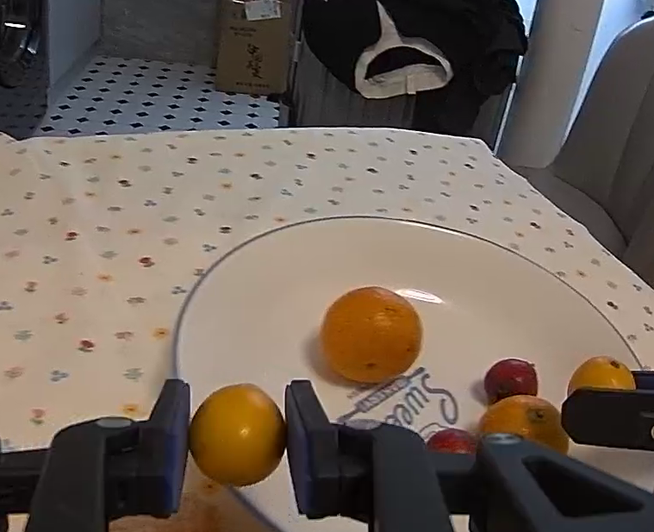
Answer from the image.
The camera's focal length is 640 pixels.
Kindly provide the distance between pixel <620, 91> and pixel <375, 390>. (Unit: meters)
1.057
Can you tell how far pixel <375, 390> is from the camera, in meters?
0.277
What distance separates pixel <194, 172> from the camera, in meters?
0.416
